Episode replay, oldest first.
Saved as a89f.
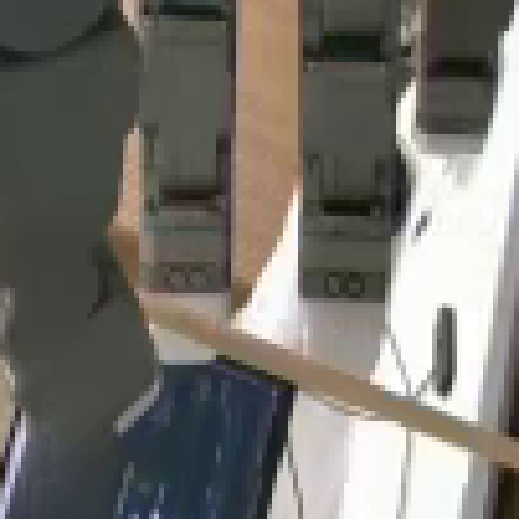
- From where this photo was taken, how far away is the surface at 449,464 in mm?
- ~567 mm
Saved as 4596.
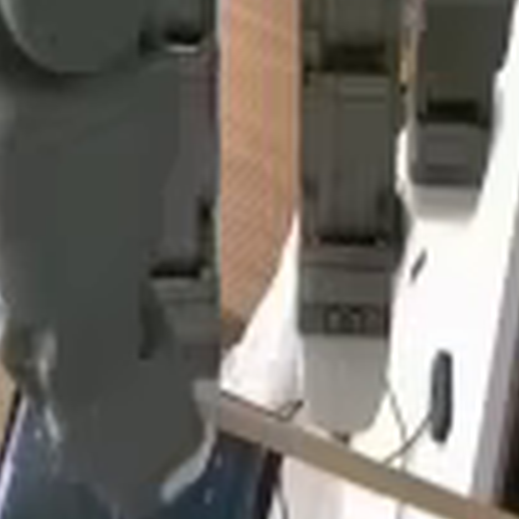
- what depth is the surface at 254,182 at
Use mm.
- ~2575 mm
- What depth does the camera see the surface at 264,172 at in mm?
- ~2590 mm
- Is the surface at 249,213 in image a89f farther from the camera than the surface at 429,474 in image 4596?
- Yes
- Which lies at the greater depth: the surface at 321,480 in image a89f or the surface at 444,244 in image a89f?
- The surface at 321,480 in image a89f
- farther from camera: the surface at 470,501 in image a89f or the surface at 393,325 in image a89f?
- The surface at 393,325 in image a89f
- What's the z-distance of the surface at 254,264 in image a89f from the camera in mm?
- ~2511 mm
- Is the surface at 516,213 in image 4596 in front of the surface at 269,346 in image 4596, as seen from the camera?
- Yes
